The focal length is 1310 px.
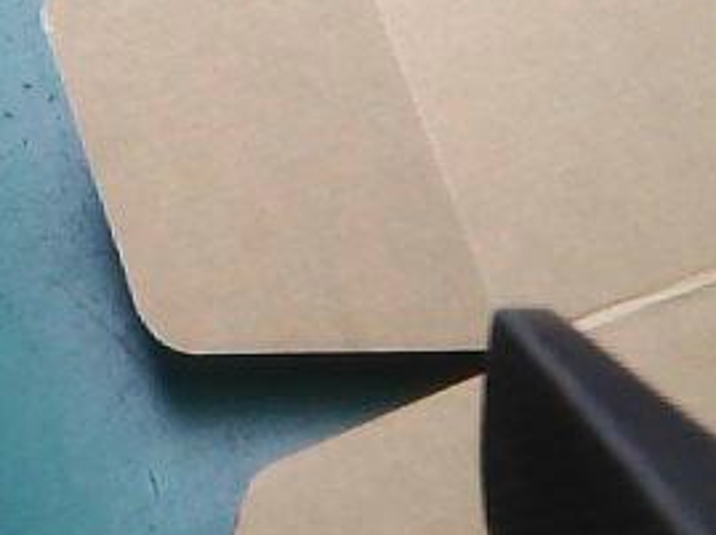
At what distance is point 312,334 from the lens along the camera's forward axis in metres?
0.37

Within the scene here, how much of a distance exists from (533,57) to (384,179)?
54mm

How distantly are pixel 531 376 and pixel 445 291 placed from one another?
0.849ft

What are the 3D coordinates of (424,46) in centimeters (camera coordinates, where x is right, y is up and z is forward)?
(1.9, 6.2, 37.1)

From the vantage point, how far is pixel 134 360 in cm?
42.3

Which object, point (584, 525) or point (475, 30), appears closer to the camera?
point (584, 525)

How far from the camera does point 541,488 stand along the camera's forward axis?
110 mm

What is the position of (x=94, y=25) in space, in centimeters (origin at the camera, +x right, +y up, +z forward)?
(-8.0, 7.4, 39.4)

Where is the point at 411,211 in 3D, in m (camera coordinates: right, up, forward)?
(0.014, 0.015, 0.368)

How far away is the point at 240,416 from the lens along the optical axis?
0.42m

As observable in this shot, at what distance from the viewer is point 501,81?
0.37 metres

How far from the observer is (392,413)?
0.40 metres

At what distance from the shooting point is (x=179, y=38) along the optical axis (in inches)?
15.15

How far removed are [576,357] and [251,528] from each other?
11.70 inches

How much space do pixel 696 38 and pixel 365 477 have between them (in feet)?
0.51

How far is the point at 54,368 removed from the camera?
0.42 metres

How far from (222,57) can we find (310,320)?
0.08 m

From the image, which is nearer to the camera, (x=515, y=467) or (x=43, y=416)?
(x=515, y=467)

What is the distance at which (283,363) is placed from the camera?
1.400 feet

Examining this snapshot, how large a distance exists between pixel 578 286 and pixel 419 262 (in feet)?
0.14

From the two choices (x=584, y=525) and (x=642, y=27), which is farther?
(x=642, y=27)
